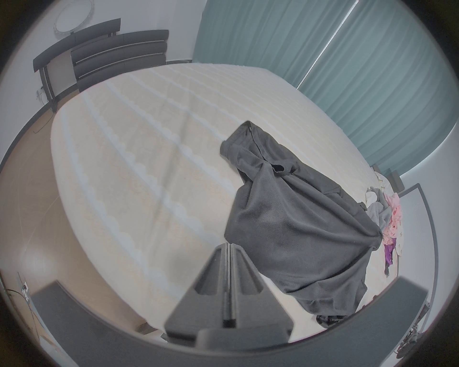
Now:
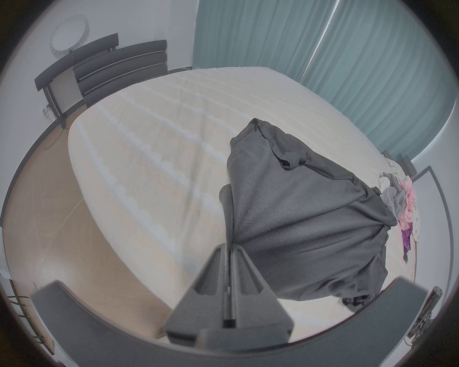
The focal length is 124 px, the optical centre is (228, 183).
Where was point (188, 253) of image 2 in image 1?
[155, 266]
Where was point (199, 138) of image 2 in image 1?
[179, 139]
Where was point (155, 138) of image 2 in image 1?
[133, 136]
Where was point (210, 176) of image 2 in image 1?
[184, 183]
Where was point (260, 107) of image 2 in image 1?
[252, 110]
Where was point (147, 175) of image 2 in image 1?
[118, 178]
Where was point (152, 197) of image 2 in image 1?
[121, 203]
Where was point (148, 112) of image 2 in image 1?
[130, 105]
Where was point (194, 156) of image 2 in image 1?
[170, 159]
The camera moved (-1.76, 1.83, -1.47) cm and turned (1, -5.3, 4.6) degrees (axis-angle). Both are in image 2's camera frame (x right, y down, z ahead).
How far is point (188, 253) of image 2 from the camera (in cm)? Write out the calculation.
Same point in image 1: (155, 266)
Lens distortion: too large to triangulate
Depth ≈ 13.2 cm
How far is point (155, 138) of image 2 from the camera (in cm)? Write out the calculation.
Same point in image 1: (133, 136)
Lens distortion: too large to triangulate
Depth ≈ 20.1 cm
